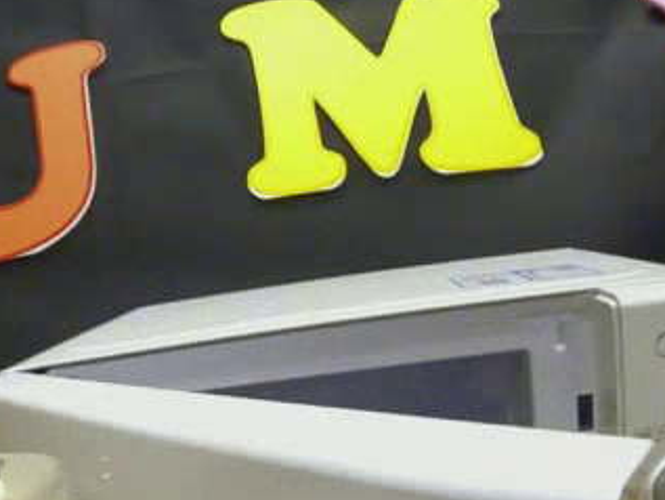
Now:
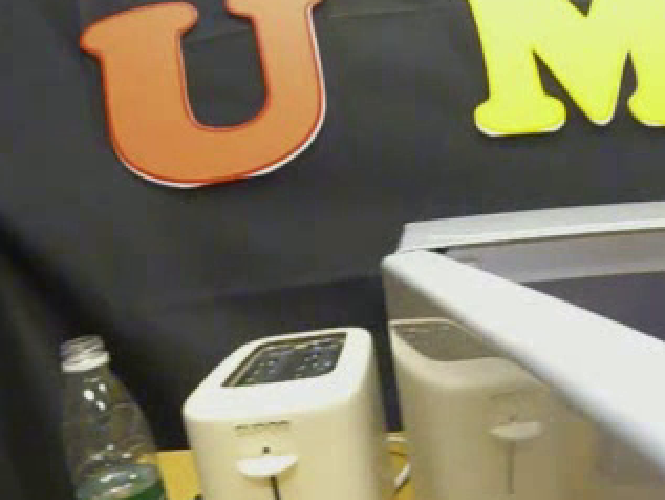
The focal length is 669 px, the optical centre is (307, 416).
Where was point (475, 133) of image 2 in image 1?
[248, 196]
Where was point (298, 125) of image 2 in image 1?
[69, 199]
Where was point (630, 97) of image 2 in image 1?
[422, 143]
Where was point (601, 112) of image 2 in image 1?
[387, 163]
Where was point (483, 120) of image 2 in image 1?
[256, 182]
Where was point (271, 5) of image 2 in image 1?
[50, 74]
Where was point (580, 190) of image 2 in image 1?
[354, 252]
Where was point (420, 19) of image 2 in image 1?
[199, 76]
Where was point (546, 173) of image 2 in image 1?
[324, 234]
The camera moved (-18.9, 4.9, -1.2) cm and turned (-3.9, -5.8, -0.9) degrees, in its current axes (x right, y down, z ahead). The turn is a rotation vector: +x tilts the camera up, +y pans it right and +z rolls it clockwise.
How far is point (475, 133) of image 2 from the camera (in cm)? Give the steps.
Match in image 1: (248, 196)
Lens distortion: too large to triangulate
Depth ≈ 71.3 cm
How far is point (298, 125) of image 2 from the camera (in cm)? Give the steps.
Match in image 1: (69, 199)
Lens distortion: too large to triangulate
Depth ≈ 71.7 cm
